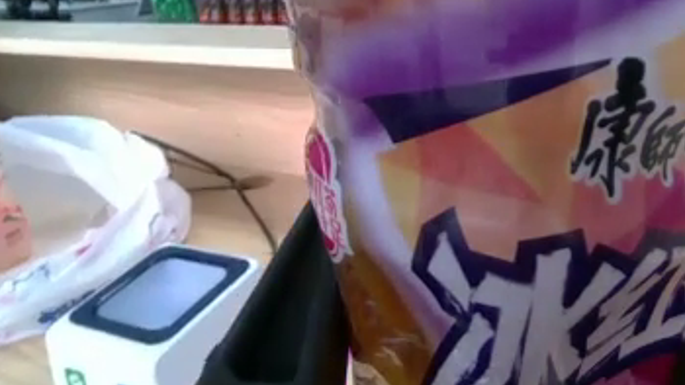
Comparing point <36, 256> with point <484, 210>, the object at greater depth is point <36, 256>.
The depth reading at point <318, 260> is 102 mm.
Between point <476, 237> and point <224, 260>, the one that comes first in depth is point <476, 237>.
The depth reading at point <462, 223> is 66 mm.
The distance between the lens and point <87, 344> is 413 mm.
